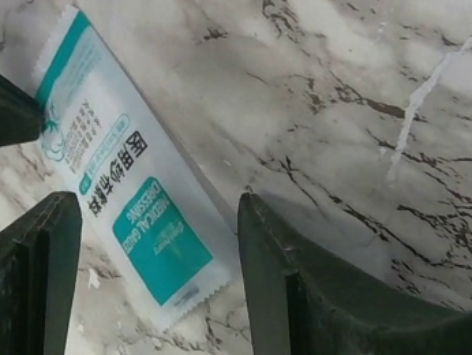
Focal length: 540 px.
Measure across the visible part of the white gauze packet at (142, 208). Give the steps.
Physical size ≈ 10.6 cm
Opposite edges: (41, 56), (204, 300)
Size in the image = √((204 - 41)² + (300 - 56)²) = 293 px
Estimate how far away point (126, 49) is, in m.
0.172
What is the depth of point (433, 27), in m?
0.113
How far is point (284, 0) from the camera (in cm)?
13.3
